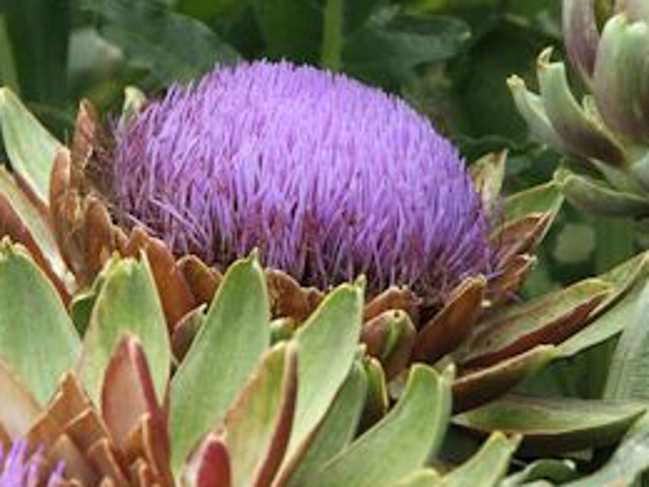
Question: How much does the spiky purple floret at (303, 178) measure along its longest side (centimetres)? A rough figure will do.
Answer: about 9 cm

